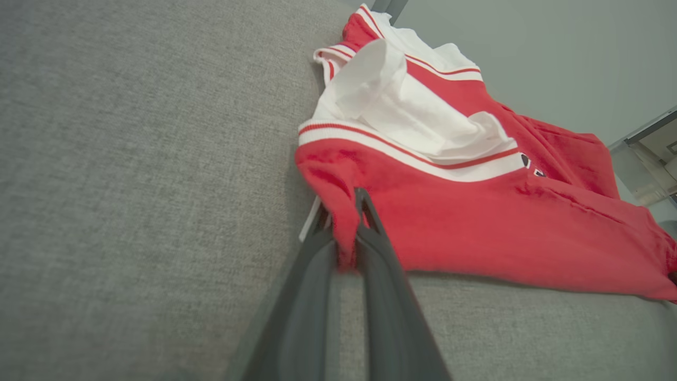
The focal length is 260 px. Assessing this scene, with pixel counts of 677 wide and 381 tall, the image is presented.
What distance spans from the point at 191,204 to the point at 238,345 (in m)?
0.050

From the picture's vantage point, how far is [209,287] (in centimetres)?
8.3

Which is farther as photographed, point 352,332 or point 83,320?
point 352,332

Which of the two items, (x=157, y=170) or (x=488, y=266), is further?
(x=488, y=266)

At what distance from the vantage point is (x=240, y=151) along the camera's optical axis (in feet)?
0.367

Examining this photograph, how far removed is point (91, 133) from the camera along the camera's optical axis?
8.9cm

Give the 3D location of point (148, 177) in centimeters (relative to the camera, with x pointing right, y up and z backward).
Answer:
(-6.7, 0.2, -9.0)

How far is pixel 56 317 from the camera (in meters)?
0.064

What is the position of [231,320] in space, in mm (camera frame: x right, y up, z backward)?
(-34, -44, -82)

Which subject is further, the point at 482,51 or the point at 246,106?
the point at 482,51

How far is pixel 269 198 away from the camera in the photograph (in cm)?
10.7

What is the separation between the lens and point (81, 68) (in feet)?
0.325

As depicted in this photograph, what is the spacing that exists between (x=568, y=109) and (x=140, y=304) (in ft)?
3.512

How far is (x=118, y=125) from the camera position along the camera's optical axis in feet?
0.310

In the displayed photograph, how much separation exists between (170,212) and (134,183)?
0.016 m

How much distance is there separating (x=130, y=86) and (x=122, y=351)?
0.320 ft

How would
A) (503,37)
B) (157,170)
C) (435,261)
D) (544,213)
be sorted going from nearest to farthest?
(157,170) < (435,261) < (544,213) < (503,37)

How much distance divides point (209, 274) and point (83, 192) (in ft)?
0.157

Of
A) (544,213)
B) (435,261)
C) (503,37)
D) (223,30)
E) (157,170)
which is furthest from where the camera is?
(503,37)

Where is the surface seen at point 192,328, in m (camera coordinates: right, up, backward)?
(-0.044, -0.044, -0.077)

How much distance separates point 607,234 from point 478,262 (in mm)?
158

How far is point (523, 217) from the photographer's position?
0.174m

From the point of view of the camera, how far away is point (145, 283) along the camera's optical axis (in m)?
0.076
